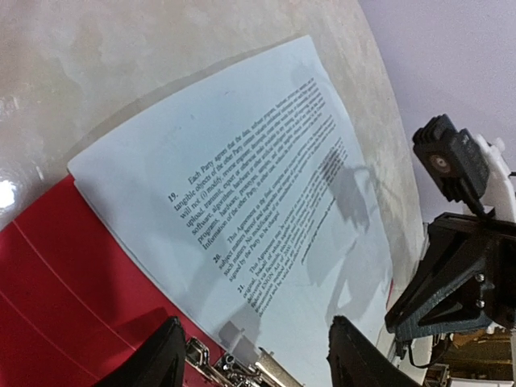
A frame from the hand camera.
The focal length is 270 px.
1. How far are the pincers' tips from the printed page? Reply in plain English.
The printed page lies roughly 2.9 in from the fingertips.
